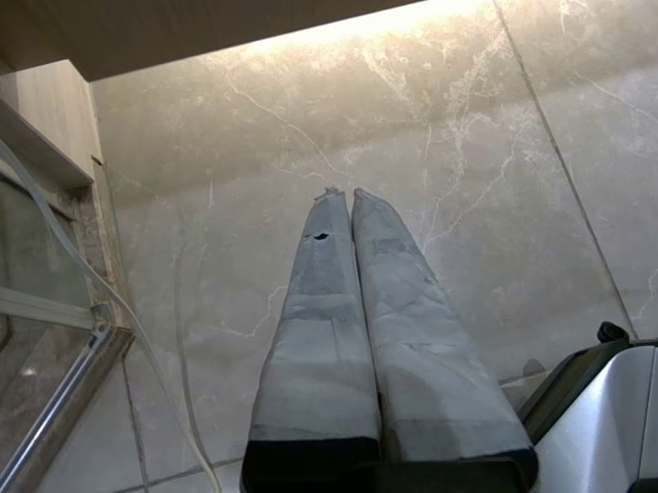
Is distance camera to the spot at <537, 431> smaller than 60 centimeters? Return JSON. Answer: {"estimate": true}
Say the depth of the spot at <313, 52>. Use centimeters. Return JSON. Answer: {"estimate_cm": 72.1}
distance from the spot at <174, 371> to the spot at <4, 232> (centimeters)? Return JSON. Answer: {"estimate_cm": 25.4}
